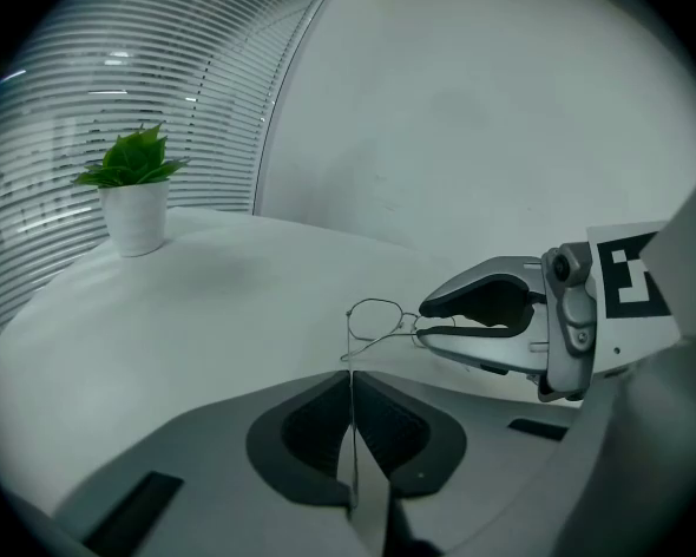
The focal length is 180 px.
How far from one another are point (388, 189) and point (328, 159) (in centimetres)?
32.7

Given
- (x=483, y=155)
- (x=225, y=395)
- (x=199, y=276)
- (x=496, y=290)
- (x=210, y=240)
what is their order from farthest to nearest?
1. (x=483, y=155)
2. (x=210, y=240)
3. (x=199, y=276)
4. (x=496, y=290)
5. (x=225, y=395)

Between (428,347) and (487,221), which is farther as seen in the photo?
(487,221)

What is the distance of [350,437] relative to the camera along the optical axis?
0.369 feet

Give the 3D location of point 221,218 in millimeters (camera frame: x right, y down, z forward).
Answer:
(-314, -148, 381)

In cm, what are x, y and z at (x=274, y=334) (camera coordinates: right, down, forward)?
(-7.0, 5.2, 15.7)

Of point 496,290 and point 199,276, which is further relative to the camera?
point 199,276

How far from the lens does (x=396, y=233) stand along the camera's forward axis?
71.4 centimetres

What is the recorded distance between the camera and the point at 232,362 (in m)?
0.120

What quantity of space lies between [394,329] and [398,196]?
62.3 cm

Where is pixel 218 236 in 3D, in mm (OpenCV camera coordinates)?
(-248, -81, 299)

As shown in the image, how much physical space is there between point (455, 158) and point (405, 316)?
640 mm

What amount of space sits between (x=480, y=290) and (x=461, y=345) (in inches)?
2.32

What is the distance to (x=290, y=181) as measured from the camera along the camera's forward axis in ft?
2.319

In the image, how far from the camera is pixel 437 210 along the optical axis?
1.989ft

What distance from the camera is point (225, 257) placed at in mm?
245

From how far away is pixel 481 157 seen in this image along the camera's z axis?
462 millimetres

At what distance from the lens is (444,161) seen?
537mm

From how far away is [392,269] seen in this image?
0.389 metres

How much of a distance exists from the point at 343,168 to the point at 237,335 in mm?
825

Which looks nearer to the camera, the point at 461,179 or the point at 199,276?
the point at 199,276

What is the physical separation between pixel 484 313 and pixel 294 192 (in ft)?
2.742

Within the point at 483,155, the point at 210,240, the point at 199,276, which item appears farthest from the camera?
the point at 483,155
